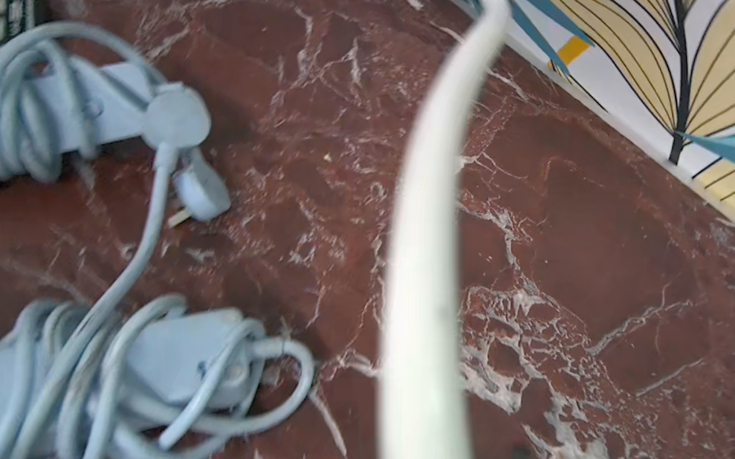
Query: Compute the depth of the spot at pixel <94, 55> in camera coordinates. I need it in centimetres.
Result: 45.7 cm.
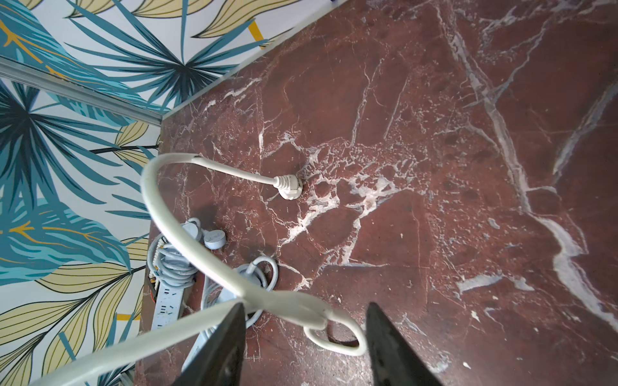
Query: Compute the depth of the spot at pixel <441, 299> in camera coordinates. I need it in centimetres.
Result: 20.3 cm.
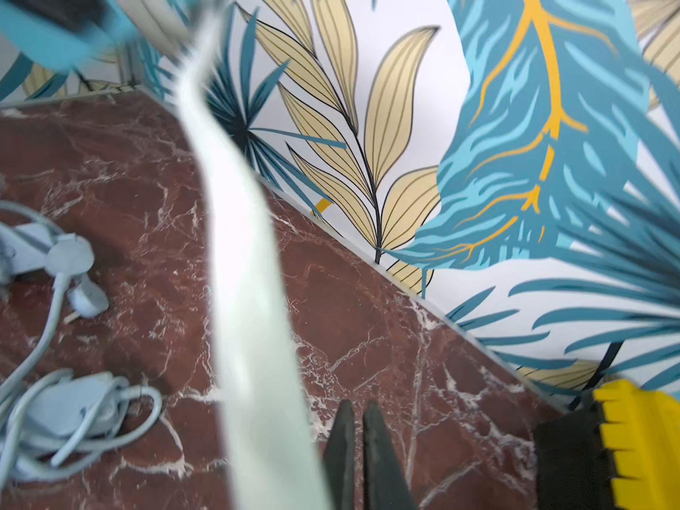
Query: Compute the depth of the spot at pixel <678, 465> in camera coordinates. I need it in centimetres.
Result: 25.9 cm.
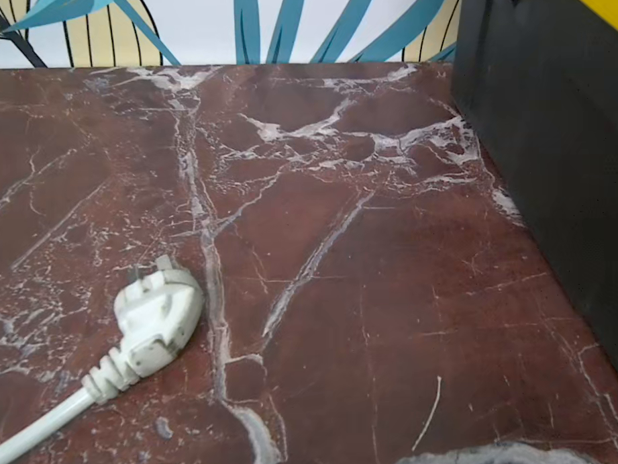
Query: Compute the depth of the spot at pixel <181, 382> in camera coordinates. I need it in centimetres.
Result: 21.8 cm.
